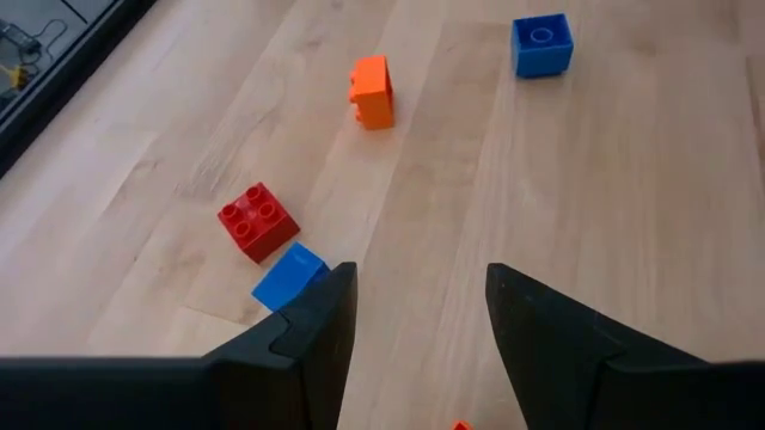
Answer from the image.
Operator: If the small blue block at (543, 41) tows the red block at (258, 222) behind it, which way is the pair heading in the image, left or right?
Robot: right
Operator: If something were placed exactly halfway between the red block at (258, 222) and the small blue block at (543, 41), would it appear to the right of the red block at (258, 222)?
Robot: yes
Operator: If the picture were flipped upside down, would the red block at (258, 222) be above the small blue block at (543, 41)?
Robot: yes
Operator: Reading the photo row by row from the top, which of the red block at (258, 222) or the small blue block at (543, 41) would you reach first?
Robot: the small blue block
